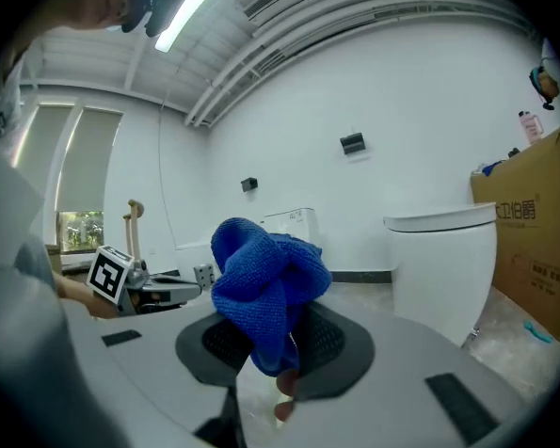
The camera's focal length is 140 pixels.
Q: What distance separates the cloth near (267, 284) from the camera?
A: Around 7.6 centimetres.
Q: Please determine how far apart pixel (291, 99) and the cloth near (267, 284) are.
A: Around 182.1 centimetres.
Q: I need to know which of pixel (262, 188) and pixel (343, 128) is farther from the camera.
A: Pixel (262, 188).
